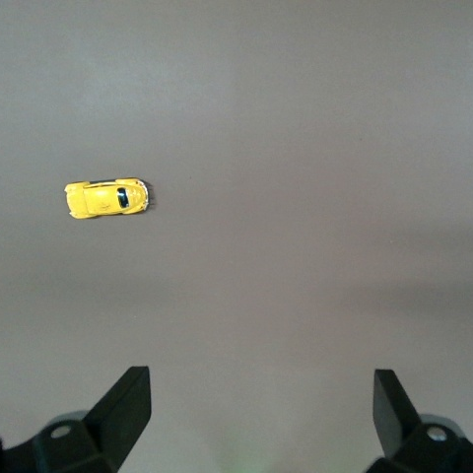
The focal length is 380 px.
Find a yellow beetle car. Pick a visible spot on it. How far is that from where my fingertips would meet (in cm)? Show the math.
Where the fingertips would meet: pixel (265, 376), depth ≈ 16.4 cm
Yellow beetle car: pixel (92, 199), depth ≈ 47.8 cm
Ahead = object depth − fingertip depth = 47.8 − 16.4 = 31.4 cm
Right of the fingertips ≈ -23.9 cm
Down from the fingertips ≈ -10.8 cm
Total distance = √(ahead² + right² + down²) = √(31.4² + (-23.9)² + (-10.8)²) = 40.9 cm
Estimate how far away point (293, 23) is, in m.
0.447
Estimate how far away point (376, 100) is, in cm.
46.3
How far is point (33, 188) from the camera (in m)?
0.513
